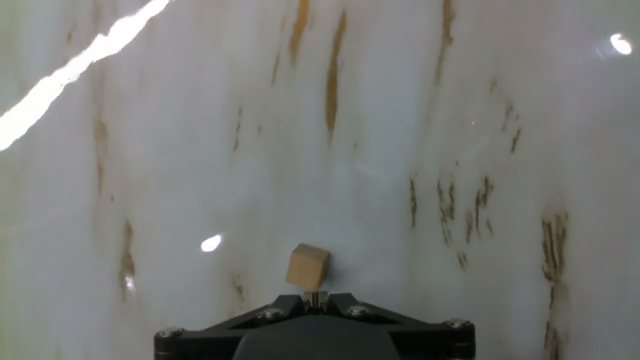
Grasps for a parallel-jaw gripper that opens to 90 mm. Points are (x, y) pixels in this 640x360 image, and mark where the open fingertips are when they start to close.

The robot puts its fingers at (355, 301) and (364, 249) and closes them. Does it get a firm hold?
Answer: No

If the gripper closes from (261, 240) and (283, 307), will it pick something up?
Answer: No

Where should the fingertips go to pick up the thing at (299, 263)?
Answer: [[277, 256], [345, 271]]

